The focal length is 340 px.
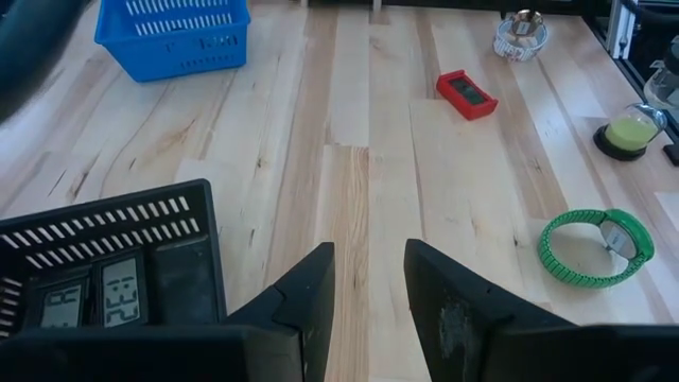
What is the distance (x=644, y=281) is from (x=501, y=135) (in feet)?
0.564

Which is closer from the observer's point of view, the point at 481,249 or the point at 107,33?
the point at 481,249

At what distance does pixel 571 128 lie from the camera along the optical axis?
0.363 meters

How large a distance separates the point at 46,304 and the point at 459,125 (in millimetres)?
377

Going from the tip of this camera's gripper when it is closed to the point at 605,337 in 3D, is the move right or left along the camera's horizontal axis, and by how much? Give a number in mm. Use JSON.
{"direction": "right", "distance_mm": 18}

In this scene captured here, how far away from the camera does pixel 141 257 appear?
0.811 ft

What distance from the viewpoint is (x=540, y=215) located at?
297mm

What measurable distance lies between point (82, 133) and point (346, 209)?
277 mm

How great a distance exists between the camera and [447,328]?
7.5 centimetres

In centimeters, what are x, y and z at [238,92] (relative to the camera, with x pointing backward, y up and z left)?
(-38.2, 11.3, 11.5)

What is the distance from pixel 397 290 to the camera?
0.255 meters

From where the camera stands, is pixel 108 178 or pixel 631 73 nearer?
pixel 108 178

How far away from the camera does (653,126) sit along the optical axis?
317mm

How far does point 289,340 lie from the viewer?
49mm

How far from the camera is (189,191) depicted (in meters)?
0.239

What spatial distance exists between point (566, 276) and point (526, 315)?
9.36 inches

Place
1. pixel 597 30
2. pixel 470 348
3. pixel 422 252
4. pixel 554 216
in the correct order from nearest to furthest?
1. pixel 470 348
2. pixel 422 252
3. pixel 554 216
4. pixel 597 30

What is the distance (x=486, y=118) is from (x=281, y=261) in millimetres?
263

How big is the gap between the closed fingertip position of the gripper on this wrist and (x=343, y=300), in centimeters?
15.1

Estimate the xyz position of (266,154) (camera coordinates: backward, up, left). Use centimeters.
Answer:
(-33.0, 3.8, 7.2)

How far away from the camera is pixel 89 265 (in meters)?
0.249

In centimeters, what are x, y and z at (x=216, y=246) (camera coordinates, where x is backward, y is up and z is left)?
(-21.6, -3.3, 7.8)

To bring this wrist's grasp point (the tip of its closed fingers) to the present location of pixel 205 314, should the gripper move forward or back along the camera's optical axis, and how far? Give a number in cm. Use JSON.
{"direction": "forward", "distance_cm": 12.8}

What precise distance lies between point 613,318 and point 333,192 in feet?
0.759

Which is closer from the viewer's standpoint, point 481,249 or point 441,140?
point 481,249

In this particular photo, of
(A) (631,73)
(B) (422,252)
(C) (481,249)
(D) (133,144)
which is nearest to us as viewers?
(B) (422,252)

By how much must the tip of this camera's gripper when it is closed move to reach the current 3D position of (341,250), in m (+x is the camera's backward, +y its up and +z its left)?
(-0.163, -0.026, 0.011)
